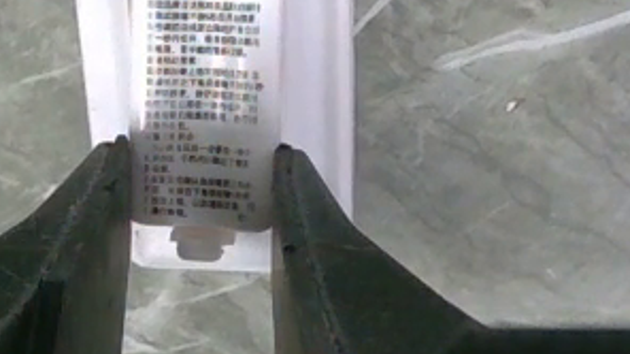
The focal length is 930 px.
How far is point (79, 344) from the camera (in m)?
0.09
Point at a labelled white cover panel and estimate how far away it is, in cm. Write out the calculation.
Pixel: (207, 33)
Edge pixels: (130, 66), (279, 66)
Size in the image = 279 - 130 = 149 px
True size ≈ 2.3 cm
Depth = focal length * true size / size in the image = 930 * 2.3 / 149 = 14.4 cm
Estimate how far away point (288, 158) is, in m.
0.13
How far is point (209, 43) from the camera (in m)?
0.14
